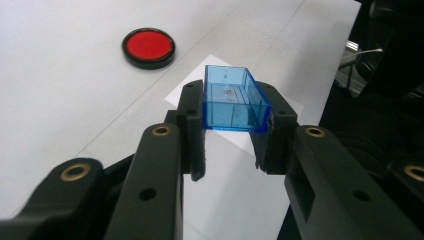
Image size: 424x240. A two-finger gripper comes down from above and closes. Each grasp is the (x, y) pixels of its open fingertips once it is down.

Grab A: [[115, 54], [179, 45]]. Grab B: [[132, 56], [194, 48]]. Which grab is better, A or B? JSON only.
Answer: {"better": "A", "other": "finger_hits_object"}

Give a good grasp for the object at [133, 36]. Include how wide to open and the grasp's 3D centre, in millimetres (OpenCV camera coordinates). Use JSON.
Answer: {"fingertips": [[114, 51], [182, 49]], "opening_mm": 89, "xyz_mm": [-83, -93, 290]}

